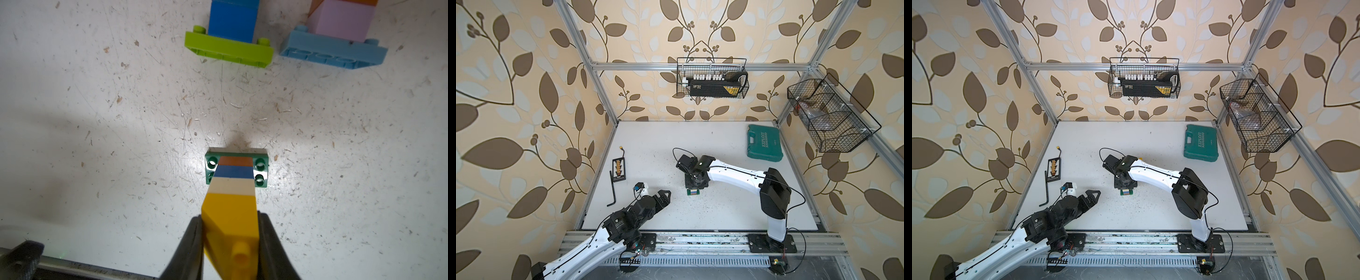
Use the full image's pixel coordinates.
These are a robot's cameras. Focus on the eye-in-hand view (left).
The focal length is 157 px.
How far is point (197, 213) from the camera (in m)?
0.183
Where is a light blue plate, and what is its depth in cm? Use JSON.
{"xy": [333, 54], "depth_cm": 10.6}
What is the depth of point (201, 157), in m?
0.165
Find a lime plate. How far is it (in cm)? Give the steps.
Pixel: (227, 49)
Endpoints: (185, 38), (272, 54)
Span in pixels = √((272 − 185)² + (54 − 38)²) = 88 px
Real span ≈ 6.2 cm
Distance from the camera = focal length × real span ÷ span in pixels = 157 × 6.2 ÷ 88 = 11.1 cm
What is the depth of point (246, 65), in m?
0.139
